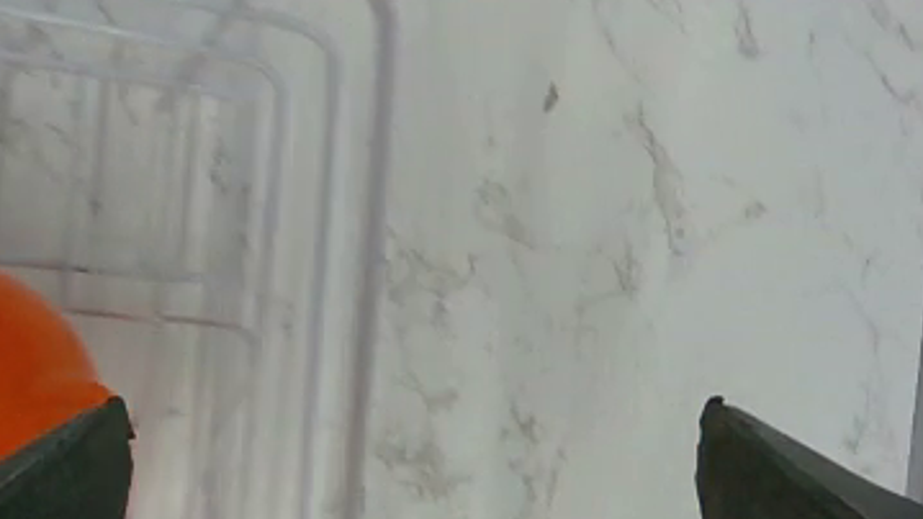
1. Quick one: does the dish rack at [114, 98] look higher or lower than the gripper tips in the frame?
higher
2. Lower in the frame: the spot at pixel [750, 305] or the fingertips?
the fingertips
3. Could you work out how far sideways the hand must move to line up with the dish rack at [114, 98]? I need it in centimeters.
10.0 centimetres to the left
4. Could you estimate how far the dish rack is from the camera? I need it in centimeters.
about 33.6 centimetres
